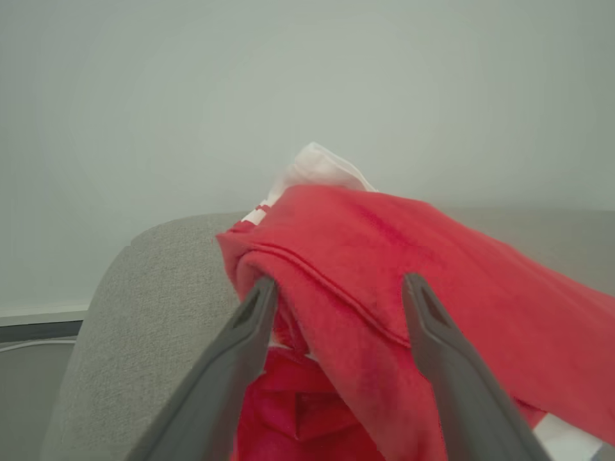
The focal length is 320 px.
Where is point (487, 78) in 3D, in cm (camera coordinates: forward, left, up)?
(45.5, -27.6, 23.4)

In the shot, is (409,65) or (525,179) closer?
(409,65)

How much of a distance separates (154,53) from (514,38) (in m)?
0.48

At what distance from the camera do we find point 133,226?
0.51 m

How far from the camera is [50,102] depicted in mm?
367

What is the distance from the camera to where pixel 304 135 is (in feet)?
1.52

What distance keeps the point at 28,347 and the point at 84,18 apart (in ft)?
1.71

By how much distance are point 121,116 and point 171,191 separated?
4.72 inches

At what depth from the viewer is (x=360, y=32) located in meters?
0.38

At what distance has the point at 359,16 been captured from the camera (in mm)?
372

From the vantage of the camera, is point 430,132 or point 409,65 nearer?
point 409,65

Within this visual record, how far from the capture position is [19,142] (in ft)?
1.27

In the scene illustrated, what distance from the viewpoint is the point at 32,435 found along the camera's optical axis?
0.44m

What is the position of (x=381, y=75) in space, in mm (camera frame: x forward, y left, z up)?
(427, -102, 215)

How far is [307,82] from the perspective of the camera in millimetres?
416

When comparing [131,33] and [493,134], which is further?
[493,134]

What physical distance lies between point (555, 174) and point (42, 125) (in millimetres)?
812

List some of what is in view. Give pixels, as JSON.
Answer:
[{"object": "sofa", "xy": [137, 301]}, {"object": "red clothing", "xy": [412, 269]}]
